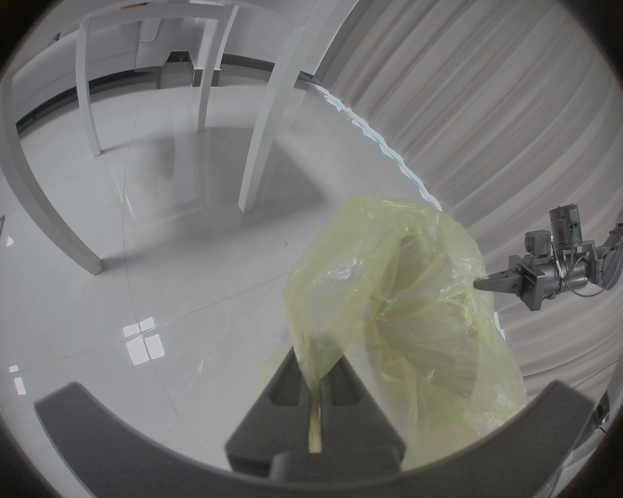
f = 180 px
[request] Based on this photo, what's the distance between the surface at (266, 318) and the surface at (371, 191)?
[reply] 63.9 centimeters
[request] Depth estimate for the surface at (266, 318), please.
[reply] 29.9 centimeters
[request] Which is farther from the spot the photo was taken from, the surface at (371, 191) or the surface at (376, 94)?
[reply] the surface at (376, 94)
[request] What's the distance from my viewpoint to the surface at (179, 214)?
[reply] 30.6 centimeters
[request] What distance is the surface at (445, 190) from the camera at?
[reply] 99.3 centimeters
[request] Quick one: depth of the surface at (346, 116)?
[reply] 120.6 centimeters
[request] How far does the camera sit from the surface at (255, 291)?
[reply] 31.3 centimeters
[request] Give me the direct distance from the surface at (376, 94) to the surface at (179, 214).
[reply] 158.2 centimeters
